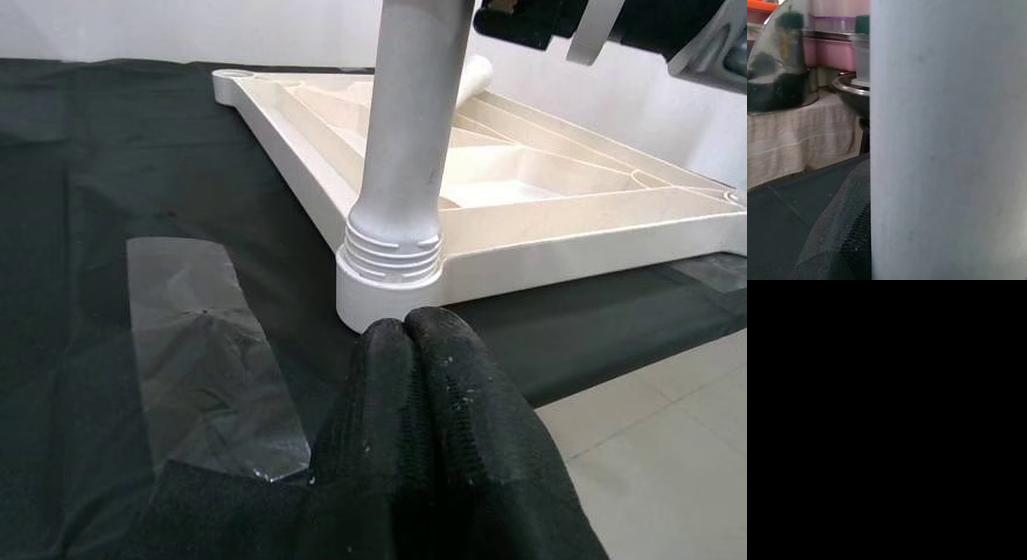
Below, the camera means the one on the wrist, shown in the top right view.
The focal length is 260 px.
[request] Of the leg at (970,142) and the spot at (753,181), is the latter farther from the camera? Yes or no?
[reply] yes
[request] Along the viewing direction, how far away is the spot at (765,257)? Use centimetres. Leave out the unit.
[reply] 26.7
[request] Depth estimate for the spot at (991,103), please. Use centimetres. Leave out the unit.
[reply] 4.6
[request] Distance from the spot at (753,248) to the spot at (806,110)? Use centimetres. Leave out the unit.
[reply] 55.1
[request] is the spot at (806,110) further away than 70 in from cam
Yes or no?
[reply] no
